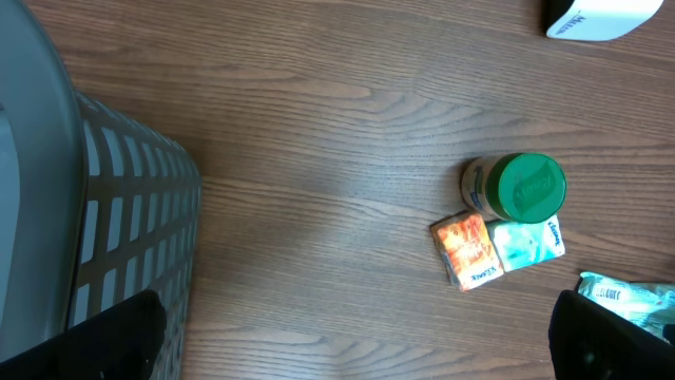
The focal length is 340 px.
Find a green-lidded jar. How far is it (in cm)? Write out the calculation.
Location: (514, 184)
Endpoints: (461, 188), (565, 188)
Span in pixels = 565 − 461 = 104 px
Actual span ≈ 9.8 cm
Depth = focal length × actual span / span in pixels = 340 × 9.8 / 104 = 32.0 cm
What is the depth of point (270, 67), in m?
0.372
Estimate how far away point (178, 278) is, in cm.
29.7
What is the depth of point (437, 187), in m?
0.390
